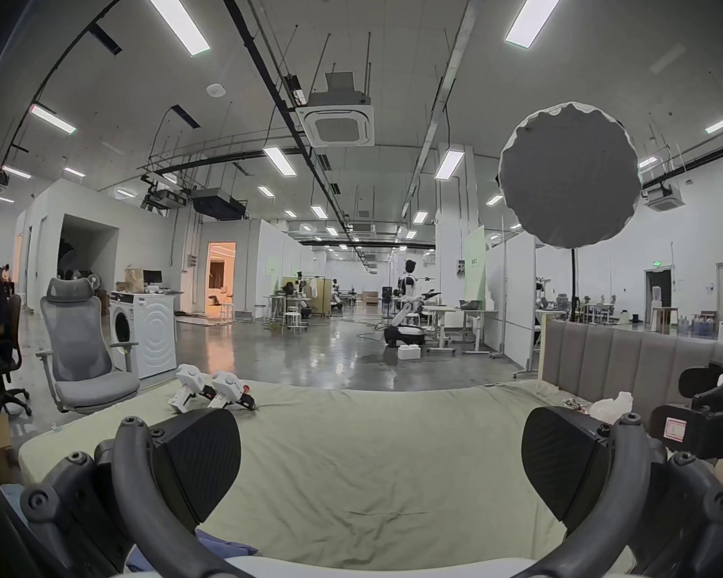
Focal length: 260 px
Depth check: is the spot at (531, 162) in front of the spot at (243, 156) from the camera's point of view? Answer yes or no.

yes

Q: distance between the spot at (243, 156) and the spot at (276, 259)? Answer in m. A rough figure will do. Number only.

3.9

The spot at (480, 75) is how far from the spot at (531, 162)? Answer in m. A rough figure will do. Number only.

4.4

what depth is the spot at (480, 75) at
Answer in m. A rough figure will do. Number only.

3.4

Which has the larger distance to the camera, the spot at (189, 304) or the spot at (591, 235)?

spot at (189, 304)

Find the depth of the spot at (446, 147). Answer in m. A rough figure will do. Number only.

6.0

